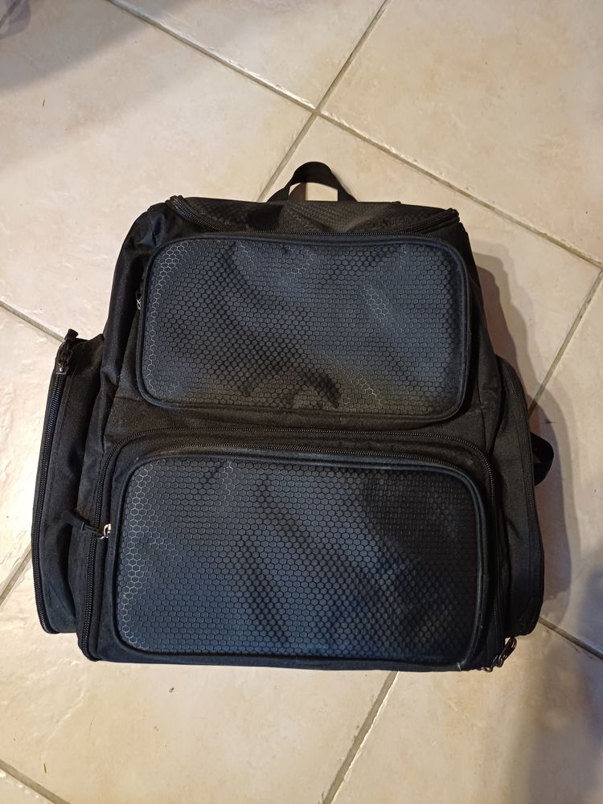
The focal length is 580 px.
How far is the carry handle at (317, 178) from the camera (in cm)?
55.2
